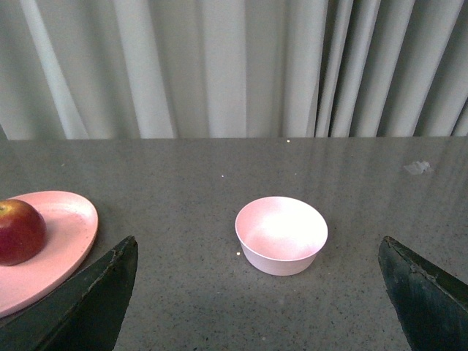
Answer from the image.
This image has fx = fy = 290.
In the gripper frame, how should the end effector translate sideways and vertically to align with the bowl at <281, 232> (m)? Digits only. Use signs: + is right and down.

[0.06, 0.22]

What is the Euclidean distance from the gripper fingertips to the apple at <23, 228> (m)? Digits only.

0.39

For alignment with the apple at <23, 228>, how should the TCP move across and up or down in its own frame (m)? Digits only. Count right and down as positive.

[-0.28, 0.17]

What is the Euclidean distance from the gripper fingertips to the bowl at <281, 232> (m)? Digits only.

0.35

